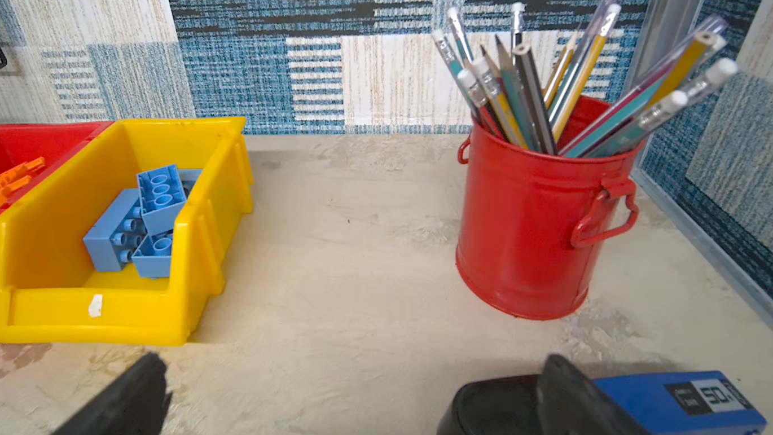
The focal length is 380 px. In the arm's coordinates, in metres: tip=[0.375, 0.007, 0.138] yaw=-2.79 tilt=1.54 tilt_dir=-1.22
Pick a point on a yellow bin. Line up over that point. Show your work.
Yellow bin: at (52, 299)
Going straight down, the gripper lands: below the picture
Offset right in the picture ≈ -0.179 m
Offset up in the picture ≈ 0.106 m
Picture right, in the arm's axes = (cos(yaw), sin(yaw)) = (cos(-2.79), sin(-2.79)) = (-0.939, -0.344)
Picture up, in the arm's axes = (-sin(yaw), cos(yaw)) = (0.344, -0.939)
Move = offset right * picture right + offset up * picture up = -0.179 * (-0.939, -0.344) + 0.106 * (0.344, -0.939) = (0.205, -0.038) m
Target = tip + move = (0.375, 0.007) + (0.205, -0.038) = (0.580, -0.031) m
Distance to move = sqrt(0.205^2 + (-0.038)^2) = 0.208 m
Lined up already (within 0.02 m)? 0.208 >= 0.02, so no
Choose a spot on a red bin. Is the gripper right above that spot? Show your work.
Red bin: at (541, 203)
Going straight down, the gripper lands: below the picture
Offset right in the picture ≈ 0.105 m
Offset up in the picture ≈ 0.116 m
Picture right, in the arm's axes = (cos(yaw), sin(yaw)) = (cos(-2.79), sin(-2.79)) = (-0.939, -0.344)
Picture up, in the arm's axes = (-sin(yaw), cos(yaw)) = (0.344, -0.939)
Move = offset right * picture right + offset up * picture up = 0.105 * (-0.939, -0.344) + 0.116 * (0.344, -0.939) = (-0.059, -0.145) m
Target = tip + move = (0.375, 0.007) + (-0.059, -0.145) = (0.316, -0.138) m
Distance to move = sqrt((-0.059)^2 + (-0.145)^2) = 0.157 m
Lined up (within 0.02 m)? 0.157 >= 0.02, so no
